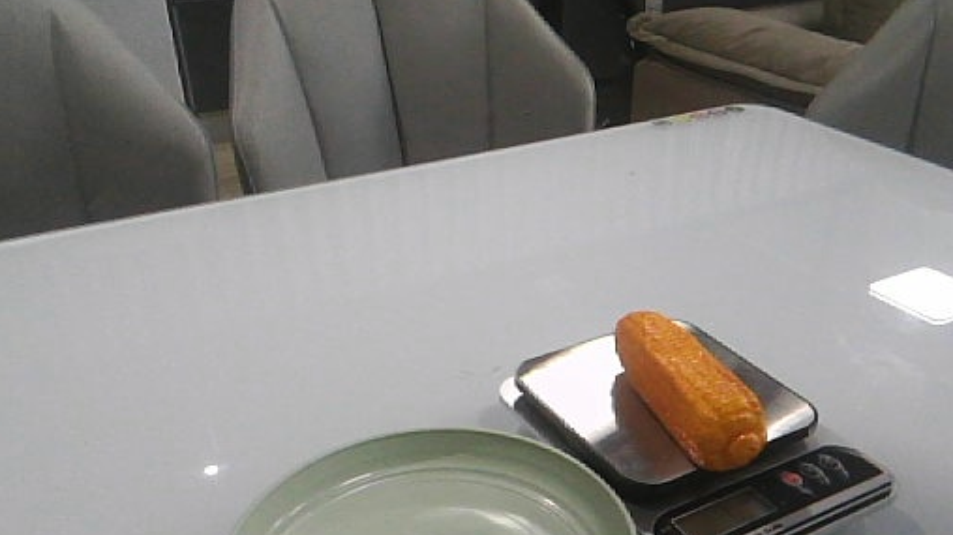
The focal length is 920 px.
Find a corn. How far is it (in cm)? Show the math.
Pixel: (711, 413)
Edges: (658, 417), (716, 359)
Span in the image = sqrt((716 - 658)**2 + (417 - 359)**2) = 82 px
Real span ~ 4.4 cm
Distance from the camera = focal length * real span / span in the image = 920 * 4.4 / 82 = 49.4 cm
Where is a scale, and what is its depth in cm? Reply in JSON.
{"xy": [715, 524], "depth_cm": 46.6}
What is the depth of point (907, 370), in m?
0.638
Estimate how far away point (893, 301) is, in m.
0.724
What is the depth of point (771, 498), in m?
0.483
